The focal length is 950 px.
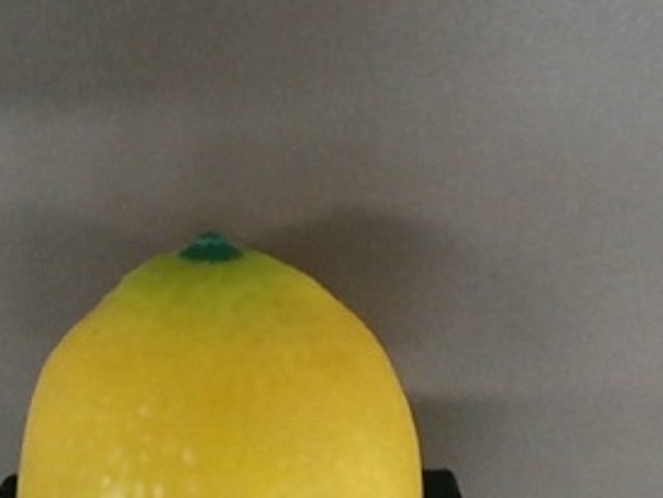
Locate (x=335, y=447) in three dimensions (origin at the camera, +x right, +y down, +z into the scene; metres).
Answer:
(0.000, 0.026, 0.129)

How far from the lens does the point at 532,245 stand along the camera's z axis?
168 millimetres

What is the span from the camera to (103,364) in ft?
0.436

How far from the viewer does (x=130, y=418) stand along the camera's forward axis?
12.7cm

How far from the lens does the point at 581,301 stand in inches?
6.78

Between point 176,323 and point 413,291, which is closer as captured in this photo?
point 176,323

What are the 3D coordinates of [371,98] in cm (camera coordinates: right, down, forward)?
(0.7, -2.5, 15.9)

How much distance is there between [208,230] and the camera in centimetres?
16.7

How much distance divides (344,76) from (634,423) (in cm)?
8.5

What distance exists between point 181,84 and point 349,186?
0.034 metres

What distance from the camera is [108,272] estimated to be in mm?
170

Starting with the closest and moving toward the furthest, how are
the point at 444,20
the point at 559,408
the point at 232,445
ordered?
the point at 232,445, the point at 444,20, the point at 559,408

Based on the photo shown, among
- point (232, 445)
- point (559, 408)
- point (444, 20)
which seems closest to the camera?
point (232, 445)

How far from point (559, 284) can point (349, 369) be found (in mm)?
52

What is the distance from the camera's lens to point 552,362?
6.95 inches

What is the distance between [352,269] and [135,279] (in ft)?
0.138

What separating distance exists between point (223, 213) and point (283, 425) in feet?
0.167

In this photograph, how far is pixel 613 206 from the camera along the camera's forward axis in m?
0.166

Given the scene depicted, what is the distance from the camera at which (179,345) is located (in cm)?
13.2

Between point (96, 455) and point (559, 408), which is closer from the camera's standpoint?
point (96, 455)

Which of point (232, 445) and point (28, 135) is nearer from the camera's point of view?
point (232, 445)

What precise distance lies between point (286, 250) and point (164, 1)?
0.159 ft

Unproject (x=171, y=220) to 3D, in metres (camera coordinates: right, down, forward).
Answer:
(-0.028, -0.005, 0.166)
